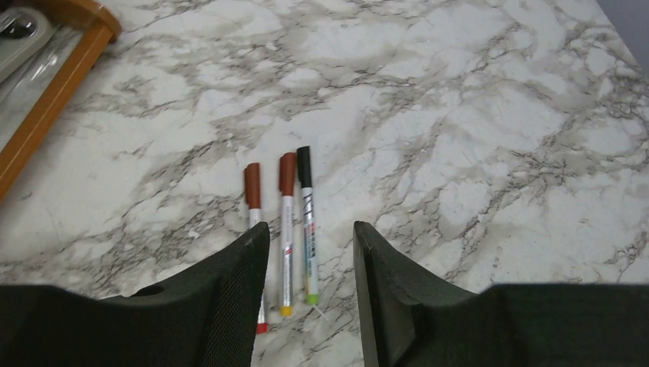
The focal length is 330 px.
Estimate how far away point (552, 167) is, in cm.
38.7
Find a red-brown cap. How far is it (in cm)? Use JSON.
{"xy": [251, 172], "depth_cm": 29.1}
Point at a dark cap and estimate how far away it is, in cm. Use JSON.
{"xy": [303, 151], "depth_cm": 30.7}
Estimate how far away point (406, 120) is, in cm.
35.7
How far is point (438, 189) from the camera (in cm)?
34.2
